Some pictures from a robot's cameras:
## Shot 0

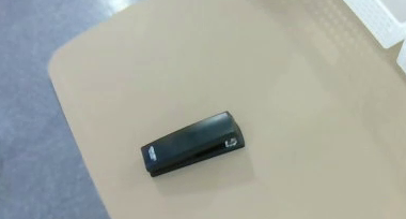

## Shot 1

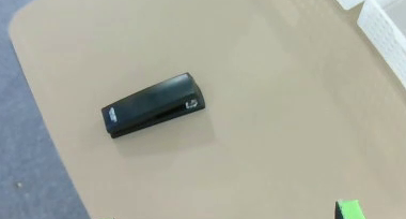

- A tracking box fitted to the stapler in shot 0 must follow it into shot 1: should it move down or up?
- up
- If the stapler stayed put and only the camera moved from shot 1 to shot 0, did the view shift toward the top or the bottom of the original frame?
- the top
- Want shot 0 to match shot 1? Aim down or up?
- down
